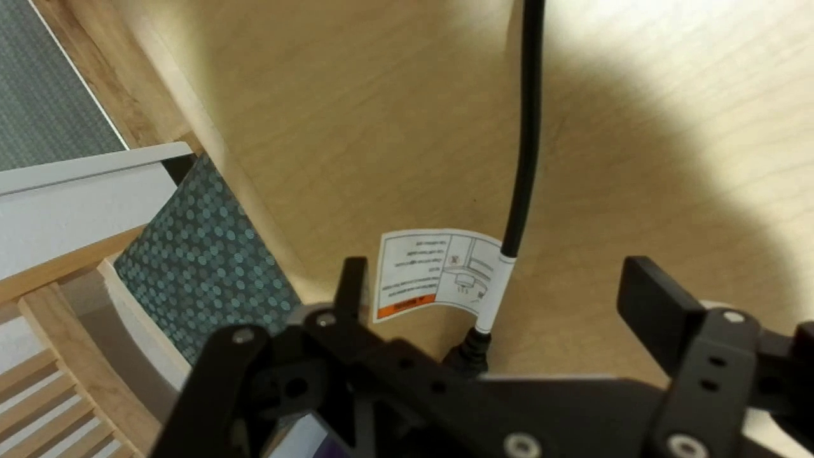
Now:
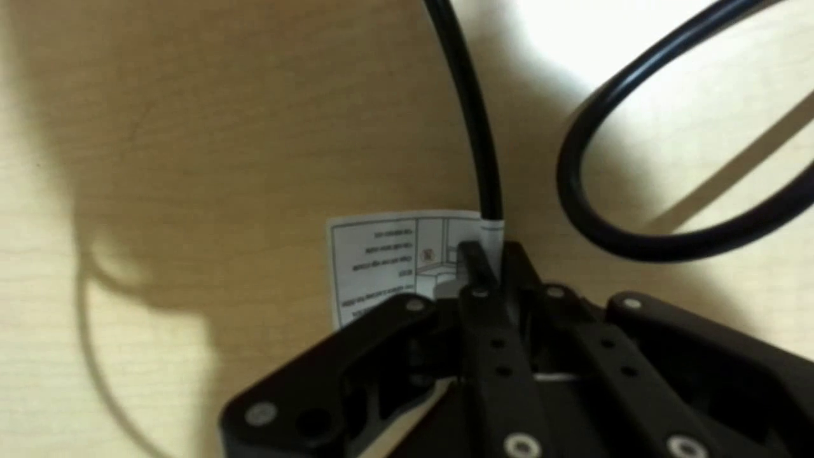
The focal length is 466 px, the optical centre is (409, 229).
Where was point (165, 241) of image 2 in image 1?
[598, 225]
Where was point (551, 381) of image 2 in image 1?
on the gripper
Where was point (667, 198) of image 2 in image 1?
out of view
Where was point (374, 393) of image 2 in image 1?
on the gripper
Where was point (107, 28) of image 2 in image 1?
[509, 67]
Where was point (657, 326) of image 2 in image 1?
on the gripper
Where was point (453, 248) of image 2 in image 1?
moved
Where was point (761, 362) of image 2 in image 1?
on the gripper
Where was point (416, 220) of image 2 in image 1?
moved
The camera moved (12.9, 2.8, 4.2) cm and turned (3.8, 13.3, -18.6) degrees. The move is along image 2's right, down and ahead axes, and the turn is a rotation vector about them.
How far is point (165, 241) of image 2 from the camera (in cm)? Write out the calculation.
Same point in image 1: (598, 225)
Lens distortion: small
With the camera's turn undone = (598, 225) rotated by (-3.8, -13.3, 18.6) degrees = (471, 295)
Shift in x = 471 - 165 = 306 px
Pixels from centre = 471 - 409 = 62 px
Depth = (focal length * move right - pixels from centre * move ahead) / shift = (466 * 12.9 - 62 * 4.2) / 306 = (6011.4 - 260.4) / 306 = 5751 / 306 = 18.8 cm
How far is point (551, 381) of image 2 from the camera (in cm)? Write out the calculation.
Same point in image 1: it moves with the camera, so can't triangulate
Depth by eye ~ 9.7 cm
